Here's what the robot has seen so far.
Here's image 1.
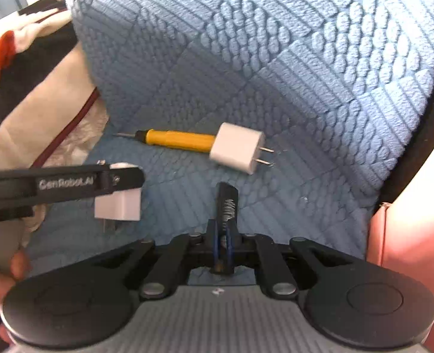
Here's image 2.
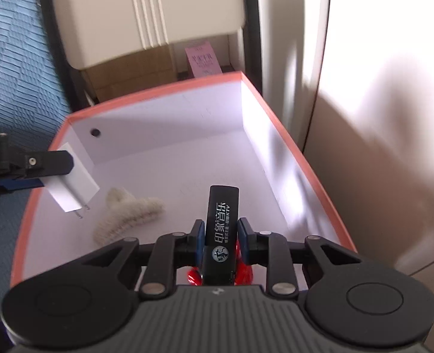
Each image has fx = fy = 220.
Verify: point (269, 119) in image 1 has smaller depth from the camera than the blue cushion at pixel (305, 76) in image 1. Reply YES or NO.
NO.
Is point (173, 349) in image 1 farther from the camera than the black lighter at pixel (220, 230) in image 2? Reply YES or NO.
NO.
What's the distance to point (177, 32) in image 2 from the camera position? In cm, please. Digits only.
25.4
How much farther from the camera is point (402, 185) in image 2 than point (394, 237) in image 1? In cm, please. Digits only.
5.6
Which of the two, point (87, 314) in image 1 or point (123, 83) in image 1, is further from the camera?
point (123, 83) in image 1
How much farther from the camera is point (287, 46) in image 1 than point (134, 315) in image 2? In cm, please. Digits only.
8.6
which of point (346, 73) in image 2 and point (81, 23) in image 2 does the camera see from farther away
point (346, 73) in image 2
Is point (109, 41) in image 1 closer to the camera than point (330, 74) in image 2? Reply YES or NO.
YES.
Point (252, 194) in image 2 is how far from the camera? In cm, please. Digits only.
28.2
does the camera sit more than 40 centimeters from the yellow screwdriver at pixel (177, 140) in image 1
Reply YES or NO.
NO.
